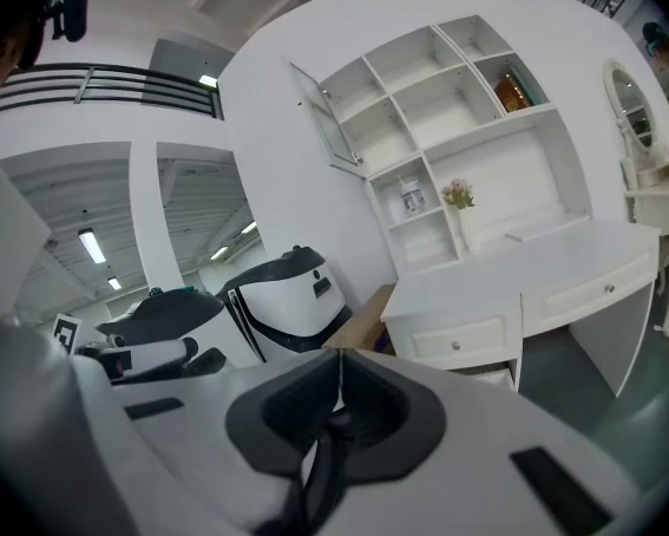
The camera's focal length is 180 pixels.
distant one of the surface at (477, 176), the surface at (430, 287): the surface at (477, 176)
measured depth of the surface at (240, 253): 200.4 inches
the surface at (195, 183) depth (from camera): 77.9 inches
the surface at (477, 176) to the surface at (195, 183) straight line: 120.4 inches
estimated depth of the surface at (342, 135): 27.1 inches
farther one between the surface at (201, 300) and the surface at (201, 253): the surface at (201, 253)
